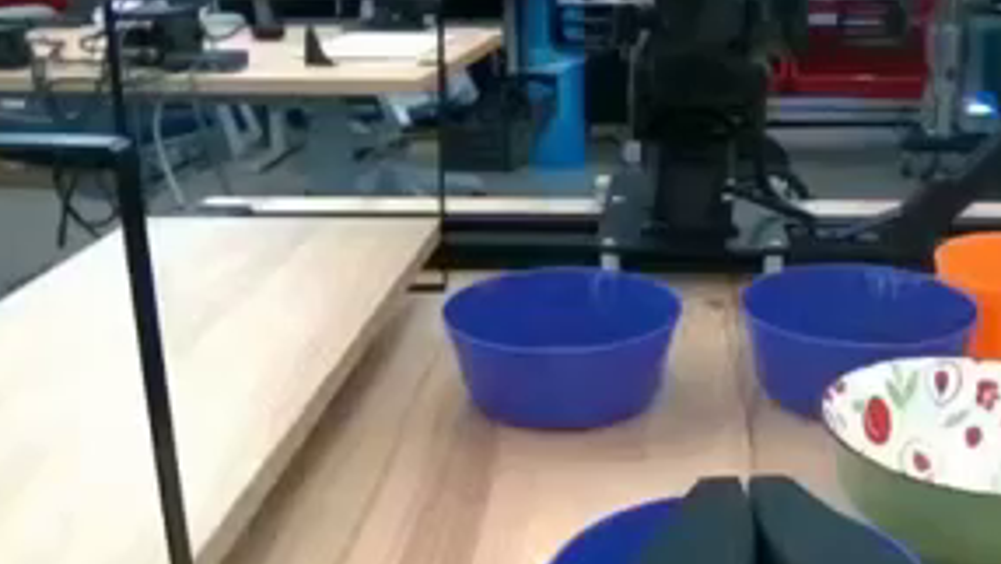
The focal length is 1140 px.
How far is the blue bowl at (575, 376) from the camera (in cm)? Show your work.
Physical span ≈ 9.9 cm
Opposite edges: (456, 350), (666, 350)
Span in the image = 666 - 456 = 210 px
Depth = focal length × physical span / span in the image = 1140 × 9.9 / 210 = 53.7 cm
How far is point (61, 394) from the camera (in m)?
0.473
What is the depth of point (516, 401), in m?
0.538
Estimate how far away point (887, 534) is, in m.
0.415
